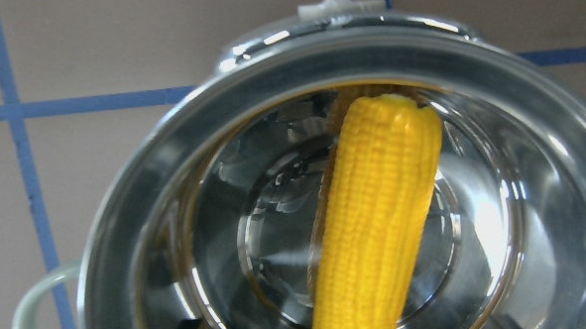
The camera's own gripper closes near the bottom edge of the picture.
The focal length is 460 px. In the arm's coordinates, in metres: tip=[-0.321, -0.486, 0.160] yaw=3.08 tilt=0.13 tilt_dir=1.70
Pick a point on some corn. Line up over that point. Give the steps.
Corn: at (388, 151)
Going straight down, the gripper lands at: (327, 245)
Offset right in the picture ≈ 0.027 m
Offset up in the picture ≈ 0.050 m
Picture right, in the arm's axes = (cos(yaw), sin(yaw)) = (cos(3.08), sin(3.08)) = (-0.998, 0.062)
Picture up, in the arm's axes = (-sin(yaw), cos(yaw)) = (-0.062, -0.998)
Move = offset right × picture right + offset up × picture up = 0.027 × (-0.998, 0.062) + 0.050 × (-0.062, -0.998) = (-0.030, -0.048) m
Target = tip + move = (-0.321, -0.486) + (-0.030, -0.048) = (-0.351, -0.534) m
Length of the move = √((-0.030)² + (-0.048)²) = 0.057 m
Lined up to begin with (within 0.02 m)? 0.057 ≥ 0.02, so no
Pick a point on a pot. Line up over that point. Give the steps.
Pot: at (202, 228)
Going straight down, the gripper lands at: (327, 245)
Offset right in the picture ≈ -0.067 m
Offset up in the picture ≈ 0.001 m
Picture right, in the arm's axes = (cos(yaw), sin(yaw)) = (cos(3.08), sin(3.08)) = (-0.998, 0.062)
Picture up, in the arm's axes = (-sin(yaw), cos(yaw)) = (-0.062, -0.998)
Move = offset right × picture right + offset up × picture up = -0.067 × (-0.998, 0.062) + 0.001 × (-0.062, -0.998) = (0.067, -0.005) m
Target = tip + move = (-0.321, -0.486) + (0.067, -0.005) = (-0.254, -0.491) m
Length of the move = √(0.067² + (-0.005)²) = 0.067 m
Lined up to begin with (within 0.02 m)? 0.067 ≥ 0.02, so no
